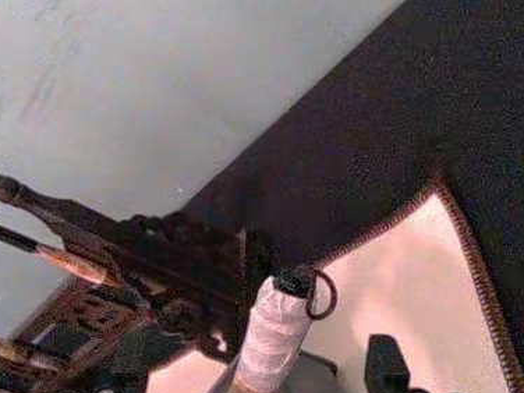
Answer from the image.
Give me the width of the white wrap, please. 1.4 cm, roughly.
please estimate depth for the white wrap Somewhere near 13.3 cm.
